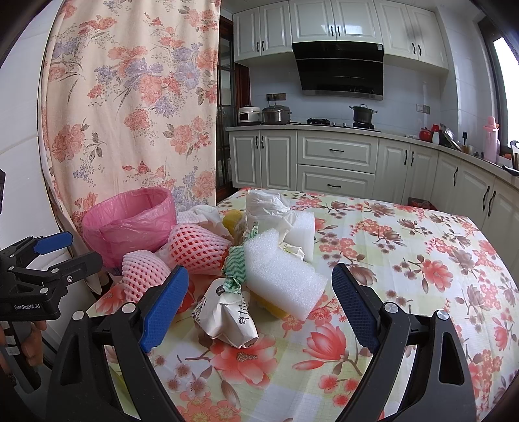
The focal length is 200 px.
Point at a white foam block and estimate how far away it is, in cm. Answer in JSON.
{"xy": [287, 281], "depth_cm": 19.8}
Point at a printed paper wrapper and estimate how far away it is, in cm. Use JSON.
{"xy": [222, 315], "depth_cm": 19.0}
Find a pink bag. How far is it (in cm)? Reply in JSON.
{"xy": [139, 218], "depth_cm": 31.9}
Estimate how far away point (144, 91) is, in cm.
45.3
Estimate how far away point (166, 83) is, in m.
0.529
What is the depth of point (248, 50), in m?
1.692
